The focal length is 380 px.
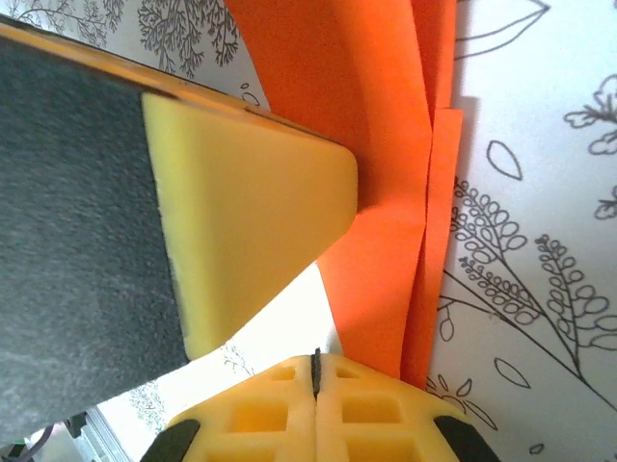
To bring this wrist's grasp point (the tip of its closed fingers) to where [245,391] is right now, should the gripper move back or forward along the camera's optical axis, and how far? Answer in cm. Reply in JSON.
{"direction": "back", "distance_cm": 2.1}

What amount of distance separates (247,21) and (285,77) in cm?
1.6

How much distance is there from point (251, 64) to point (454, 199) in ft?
0.180

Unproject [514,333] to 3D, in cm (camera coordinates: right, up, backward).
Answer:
(3.4, -1.7, -6.3)

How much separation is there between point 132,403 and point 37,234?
21.4cm

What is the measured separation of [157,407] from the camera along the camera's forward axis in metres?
0.190

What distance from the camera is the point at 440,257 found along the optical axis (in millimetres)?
67

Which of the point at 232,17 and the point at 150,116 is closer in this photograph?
the point at 150,116

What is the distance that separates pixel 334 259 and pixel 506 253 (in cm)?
3.4

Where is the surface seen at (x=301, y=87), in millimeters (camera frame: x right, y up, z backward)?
(-2, 30, -78)

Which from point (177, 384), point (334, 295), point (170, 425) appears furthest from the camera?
point (177, 384)

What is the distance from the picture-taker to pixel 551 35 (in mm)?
49

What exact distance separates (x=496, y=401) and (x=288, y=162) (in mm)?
58

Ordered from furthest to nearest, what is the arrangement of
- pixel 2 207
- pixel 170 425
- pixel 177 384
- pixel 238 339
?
pixel 177 384 > pixel 238 339 > pixel 170 425 > pixel 2 207

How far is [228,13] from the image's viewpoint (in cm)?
8.6

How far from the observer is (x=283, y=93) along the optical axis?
3.18 inches

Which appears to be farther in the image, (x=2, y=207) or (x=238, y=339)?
(x=238, y=339)

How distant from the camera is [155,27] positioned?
0.346 ft

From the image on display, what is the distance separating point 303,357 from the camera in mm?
87

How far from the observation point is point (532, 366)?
0.206ft

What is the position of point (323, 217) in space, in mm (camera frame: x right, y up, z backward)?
(2, 2, -62)

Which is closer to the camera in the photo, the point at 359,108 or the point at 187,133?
the point at 187,133

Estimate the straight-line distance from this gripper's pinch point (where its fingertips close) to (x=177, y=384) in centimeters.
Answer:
9.8

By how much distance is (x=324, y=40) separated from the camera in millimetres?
71

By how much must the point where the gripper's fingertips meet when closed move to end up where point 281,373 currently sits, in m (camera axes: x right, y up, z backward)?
(-0.007, 0.005, 0.013)

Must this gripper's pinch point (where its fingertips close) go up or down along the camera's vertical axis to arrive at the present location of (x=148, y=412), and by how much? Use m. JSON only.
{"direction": "down", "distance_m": 0.062}

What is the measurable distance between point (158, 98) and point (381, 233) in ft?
0.153
